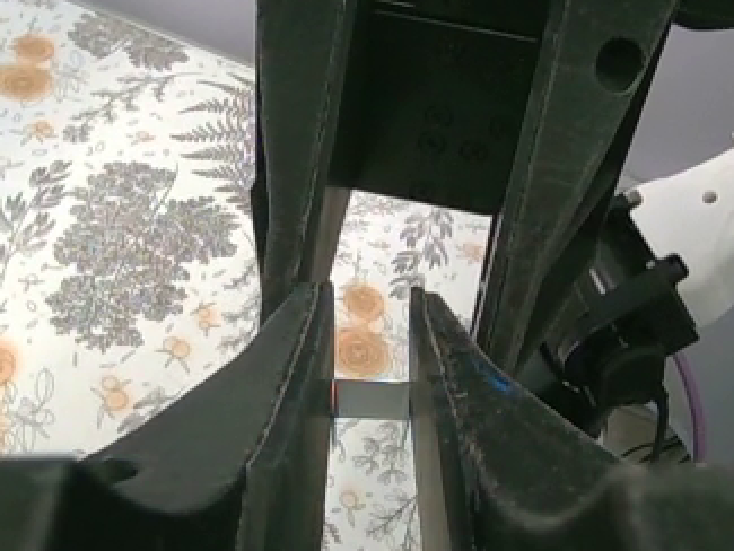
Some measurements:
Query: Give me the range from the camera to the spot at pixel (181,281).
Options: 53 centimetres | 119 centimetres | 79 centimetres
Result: 53 centimetres
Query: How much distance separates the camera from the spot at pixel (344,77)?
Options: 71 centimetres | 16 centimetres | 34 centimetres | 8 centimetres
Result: 16 centimetres
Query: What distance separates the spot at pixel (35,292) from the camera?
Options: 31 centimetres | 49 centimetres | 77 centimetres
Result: 49 centimetres
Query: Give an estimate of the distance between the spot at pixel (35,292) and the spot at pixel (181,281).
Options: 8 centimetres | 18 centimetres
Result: 8 centimetres
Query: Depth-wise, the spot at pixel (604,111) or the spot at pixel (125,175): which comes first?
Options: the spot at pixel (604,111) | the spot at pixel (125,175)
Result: the spot at pixel (604,111)
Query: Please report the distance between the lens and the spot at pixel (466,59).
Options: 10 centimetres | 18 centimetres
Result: 18 centimetres
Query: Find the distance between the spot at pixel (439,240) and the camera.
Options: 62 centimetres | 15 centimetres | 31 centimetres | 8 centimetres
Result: 62 centimetres
